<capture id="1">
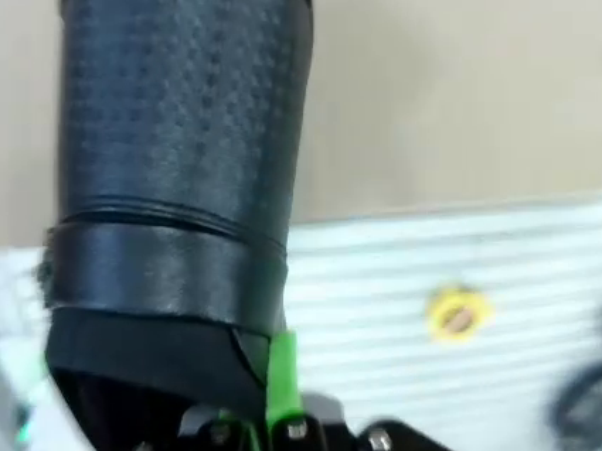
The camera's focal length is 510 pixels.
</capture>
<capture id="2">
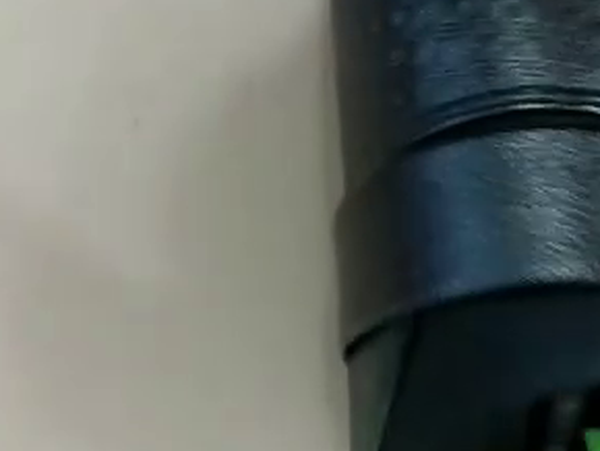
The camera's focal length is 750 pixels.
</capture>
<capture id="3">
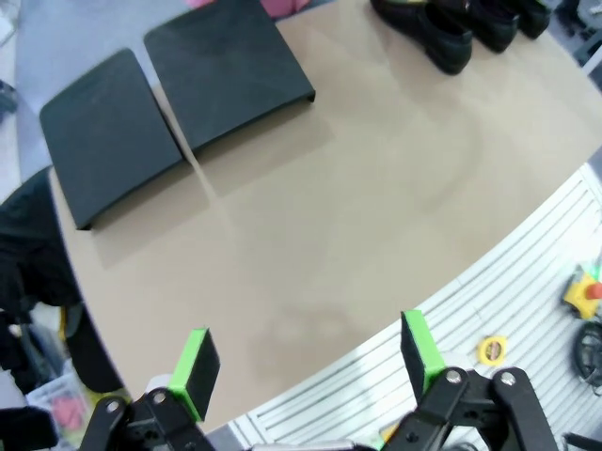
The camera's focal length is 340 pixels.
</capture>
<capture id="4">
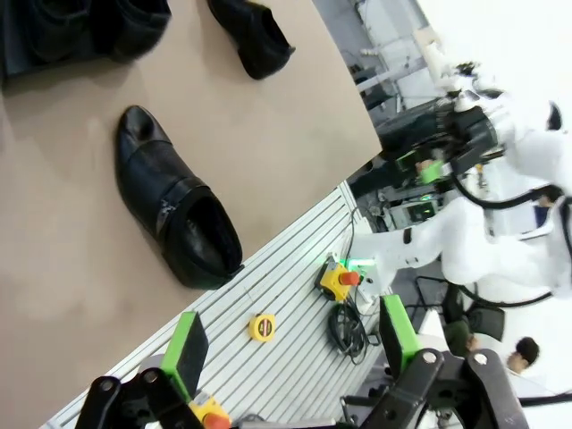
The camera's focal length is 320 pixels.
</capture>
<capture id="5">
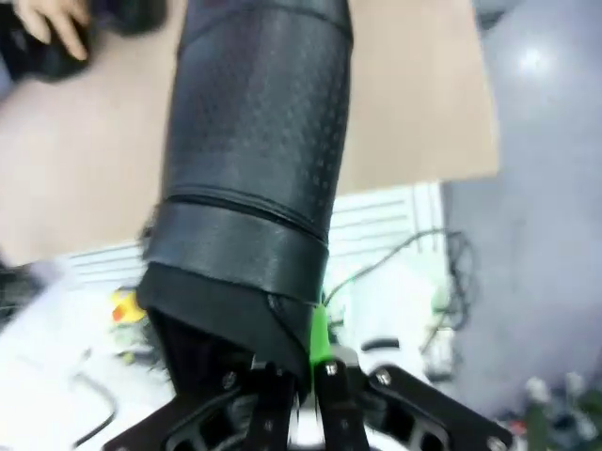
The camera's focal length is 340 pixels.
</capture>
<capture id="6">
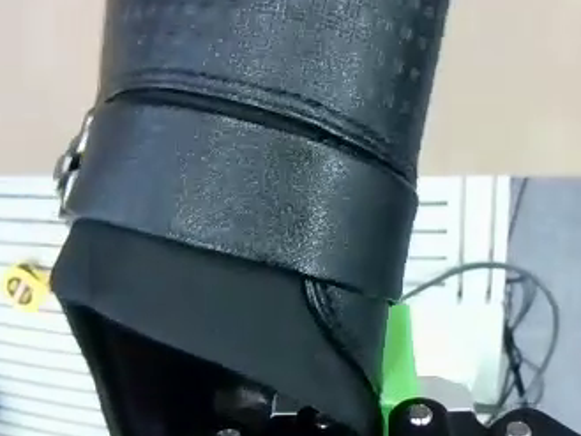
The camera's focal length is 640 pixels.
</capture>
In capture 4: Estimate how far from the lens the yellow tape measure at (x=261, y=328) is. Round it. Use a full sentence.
The range from the camera to the yellow tape measure at (x=261, y=328) is 68 centimeters.
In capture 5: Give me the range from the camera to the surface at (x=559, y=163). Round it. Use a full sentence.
The surface at (x=559, y=163) sits 111 centimeters from the camera.
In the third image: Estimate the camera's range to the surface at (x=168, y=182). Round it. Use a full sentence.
The scene depth at the surface at (x=168, y=182) is 54 centimeters.
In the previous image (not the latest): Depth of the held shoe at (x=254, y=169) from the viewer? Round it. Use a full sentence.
Looking through the camera, the held shoe at (x=254, y=169) is about 9 centimeters away.
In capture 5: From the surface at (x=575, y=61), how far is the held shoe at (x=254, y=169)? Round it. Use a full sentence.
The vector from the surface at (x=575, y=61) to the held shoe at (x=254, y=169) has a length of 150 centimeters.
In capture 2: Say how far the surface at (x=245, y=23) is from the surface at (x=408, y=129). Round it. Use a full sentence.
The direct distance between the surface at (x=245, y=23) and the surface at (x=408, y=129) works out to 6 centimeters.
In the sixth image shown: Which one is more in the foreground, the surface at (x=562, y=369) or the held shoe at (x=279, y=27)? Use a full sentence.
When the surface at (x=562, y=369) and the held shoe at (x=279, y=27) are compared by distance to the camera, the closer is the held shoe at (x=279, y=27).
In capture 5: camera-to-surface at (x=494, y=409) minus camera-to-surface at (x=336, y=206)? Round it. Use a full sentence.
The distance from the camera to the surface at (x=494, y=409) exceeds that to the surface at (x=336, y=206) by 122 centimeters.
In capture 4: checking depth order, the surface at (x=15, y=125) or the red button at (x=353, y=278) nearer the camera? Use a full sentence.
Between the red button at (x=353, y=278) and the surface at (x=15, y=125), the nearer to the camera turns out to be the surface at (x=15, y=125).
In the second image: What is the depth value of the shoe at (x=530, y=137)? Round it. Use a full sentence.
The shoe at (x=530, y=137) sits 11 centimeters from the camera.
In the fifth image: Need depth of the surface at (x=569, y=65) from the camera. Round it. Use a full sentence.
Relative to the camera, the surface at (x=569, y=65) sits at a depth of 92 centimeters.
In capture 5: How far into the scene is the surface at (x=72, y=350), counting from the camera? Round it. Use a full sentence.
The photo places the surface at (x=72, y=350) at a depth of 73 centimeters.
